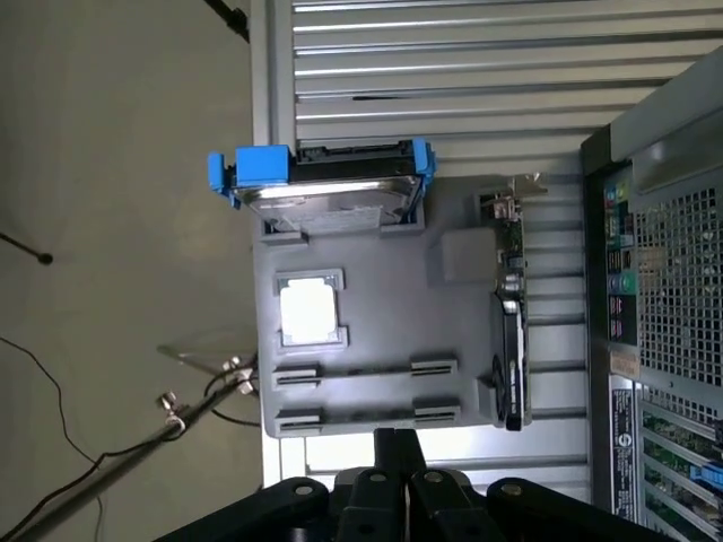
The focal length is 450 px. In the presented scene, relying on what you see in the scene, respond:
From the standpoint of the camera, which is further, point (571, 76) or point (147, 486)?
point (147, 486)

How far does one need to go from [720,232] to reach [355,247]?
0.788ft

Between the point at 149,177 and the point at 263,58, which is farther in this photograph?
the point at 149,177

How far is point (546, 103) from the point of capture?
1.253 feet

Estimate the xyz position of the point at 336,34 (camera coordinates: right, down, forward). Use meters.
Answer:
(-0.022, -0.214, 0.391)

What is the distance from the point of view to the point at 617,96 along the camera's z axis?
37.9 centimetres

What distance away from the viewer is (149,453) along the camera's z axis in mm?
471

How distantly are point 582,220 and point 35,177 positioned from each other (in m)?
1.454

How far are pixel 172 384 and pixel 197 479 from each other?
27.1cm

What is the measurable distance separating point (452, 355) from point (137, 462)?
33.2 centimetres

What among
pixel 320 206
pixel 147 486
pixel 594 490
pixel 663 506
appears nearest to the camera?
pixel 320 206

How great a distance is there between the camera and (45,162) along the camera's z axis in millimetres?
1268

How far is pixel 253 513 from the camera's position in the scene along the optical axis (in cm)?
9.3

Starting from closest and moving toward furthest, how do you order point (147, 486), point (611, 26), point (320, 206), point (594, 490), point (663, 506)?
point (320, 206) → point (663, 506) → point (594, 490) → point (611, 26) → point (147, 486)

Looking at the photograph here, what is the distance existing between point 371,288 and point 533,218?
0.496ft

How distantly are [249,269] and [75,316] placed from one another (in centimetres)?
51.2

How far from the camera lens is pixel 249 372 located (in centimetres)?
84.6

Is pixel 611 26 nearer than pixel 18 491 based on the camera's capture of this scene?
Yes

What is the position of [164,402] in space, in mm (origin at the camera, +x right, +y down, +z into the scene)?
(-248, 160, 558)

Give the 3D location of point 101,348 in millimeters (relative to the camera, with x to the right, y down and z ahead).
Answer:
(-725, 202, 1232)

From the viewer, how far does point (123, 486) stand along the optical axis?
122.1 cm

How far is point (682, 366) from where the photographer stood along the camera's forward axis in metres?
0.270

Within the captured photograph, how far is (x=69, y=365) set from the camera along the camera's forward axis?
1.231 meters
